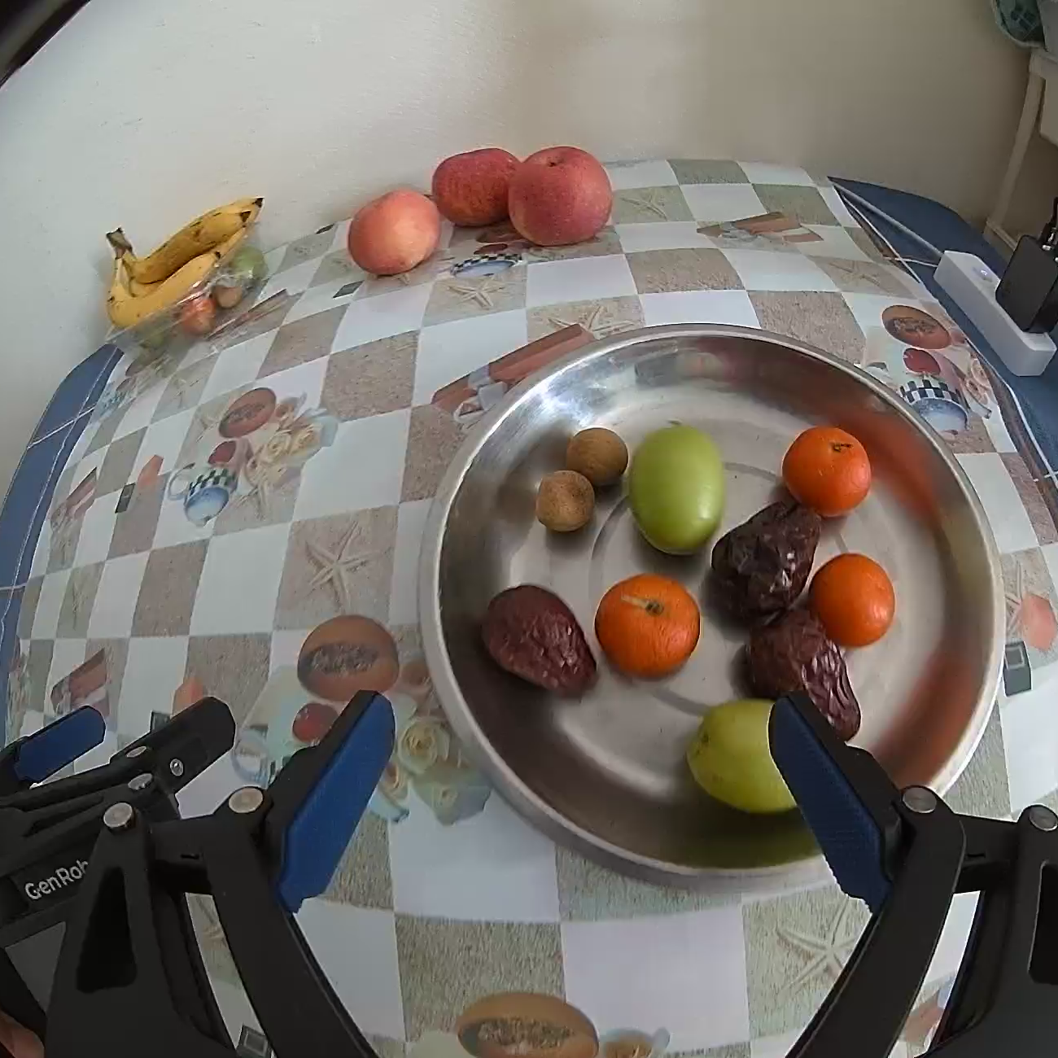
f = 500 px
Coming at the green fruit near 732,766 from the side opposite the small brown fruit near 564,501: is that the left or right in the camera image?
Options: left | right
right
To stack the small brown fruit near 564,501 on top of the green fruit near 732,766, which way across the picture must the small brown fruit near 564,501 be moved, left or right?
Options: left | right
right
